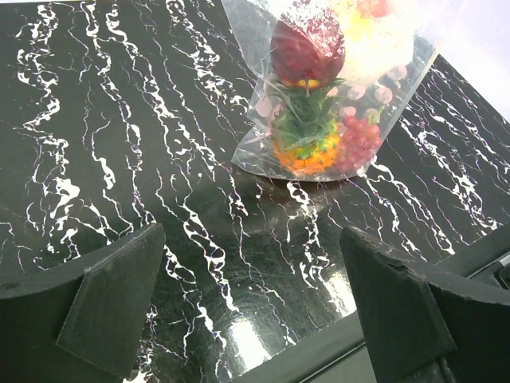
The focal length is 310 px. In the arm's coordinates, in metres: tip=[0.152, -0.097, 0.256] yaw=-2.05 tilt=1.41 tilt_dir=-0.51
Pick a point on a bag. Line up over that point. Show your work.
Bag: at (339, 65)
Going straight down, the gripper lands at: (210, 319)
Gap right in the picture ≈ 0.095 m
Gap up in the picture ≈ 0.215 m
Picture right, in the arm's axes = (cos(yaw), sin(yaw)) = (cos(-2.05), sin(-2.05)) = (-0.461, -0.887)
Picture up, in the arm's axes = (-sin(yaw), cos(yaw)) = (0.887, -0.461)
Move = gap right * picture right + gap up * picture up = 0.095 * (-0.461, -0.887) + 0.215 * (0.887, -0.461) = (0.147, -0.183) m
Target = tip + move = (0.152, -0.097) + (0.147, -0.183) = (0.299, -0.280) m
Distance to move = sqrt(0.147^2 + (-0.183)^2) = 0.235 m
Lined up to begin with (within 0.02 m)? 0.235 >= 0.02, so no
